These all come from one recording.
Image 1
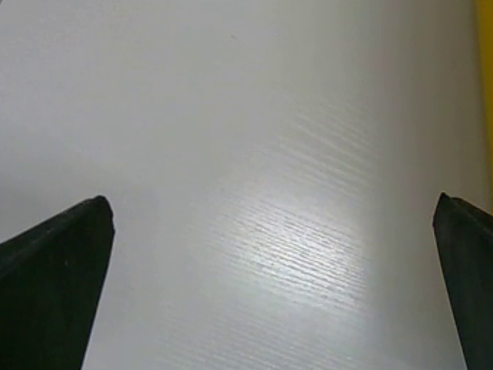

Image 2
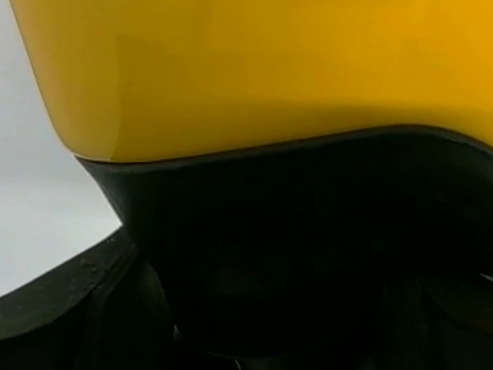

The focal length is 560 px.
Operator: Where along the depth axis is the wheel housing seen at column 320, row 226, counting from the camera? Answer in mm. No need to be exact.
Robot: 100 millimetres
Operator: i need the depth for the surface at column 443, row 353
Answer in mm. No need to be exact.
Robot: 69 millimetres
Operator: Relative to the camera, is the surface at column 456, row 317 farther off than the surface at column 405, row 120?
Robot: No
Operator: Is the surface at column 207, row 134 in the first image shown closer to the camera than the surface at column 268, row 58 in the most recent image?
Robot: No
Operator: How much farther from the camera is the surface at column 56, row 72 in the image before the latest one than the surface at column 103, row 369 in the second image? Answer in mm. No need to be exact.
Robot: 230 millimetres
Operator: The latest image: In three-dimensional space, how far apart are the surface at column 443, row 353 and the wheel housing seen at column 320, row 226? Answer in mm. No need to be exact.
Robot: 35 millimetres
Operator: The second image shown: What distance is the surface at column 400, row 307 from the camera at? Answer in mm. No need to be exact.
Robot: 94 millimetres
